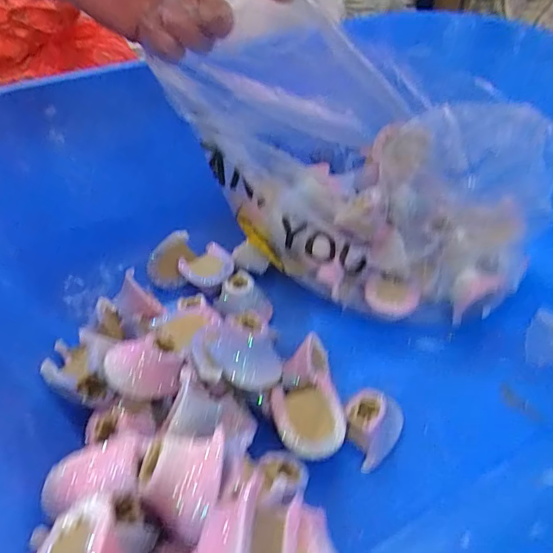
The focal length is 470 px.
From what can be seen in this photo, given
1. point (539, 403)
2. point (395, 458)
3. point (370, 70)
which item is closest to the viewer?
point (395, 458)

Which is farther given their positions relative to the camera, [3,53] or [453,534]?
[3,53]

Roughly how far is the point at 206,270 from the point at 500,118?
10.73 inches

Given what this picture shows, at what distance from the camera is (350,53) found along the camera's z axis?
378 millimetres

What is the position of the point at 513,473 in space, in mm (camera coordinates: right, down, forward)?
(159, 132, 320)

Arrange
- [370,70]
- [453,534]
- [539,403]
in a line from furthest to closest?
[370,70]
[539,403]
[453,534]

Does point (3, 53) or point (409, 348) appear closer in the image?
point (409, 348)

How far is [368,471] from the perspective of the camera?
0.317 metres

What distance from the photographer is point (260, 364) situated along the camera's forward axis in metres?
0.310

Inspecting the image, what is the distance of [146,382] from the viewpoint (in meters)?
0.311

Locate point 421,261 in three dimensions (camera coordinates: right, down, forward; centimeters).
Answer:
(11.8, -1.2, 38.8)

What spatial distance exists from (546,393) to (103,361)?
0.329 m

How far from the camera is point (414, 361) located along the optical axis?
0.389 meters

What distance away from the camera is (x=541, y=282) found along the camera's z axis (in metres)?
0.436

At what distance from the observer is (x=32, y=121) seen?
1.316ft

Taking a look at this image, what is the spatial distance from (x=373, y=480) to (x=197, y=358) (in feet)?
0.469

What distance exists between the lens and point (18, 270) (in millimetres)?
376

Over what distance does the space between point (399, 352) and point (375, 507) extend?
0.131m

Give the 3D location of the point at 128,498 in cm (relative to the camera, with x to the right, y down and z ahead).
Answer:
(-6.9, 10.4, 21.9)

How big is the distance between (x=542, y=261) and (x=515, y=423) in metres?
0.176

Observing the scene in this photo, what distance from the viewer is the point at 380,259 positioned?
412 millimetres

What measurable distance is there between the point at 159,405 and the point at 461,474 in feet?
0.690
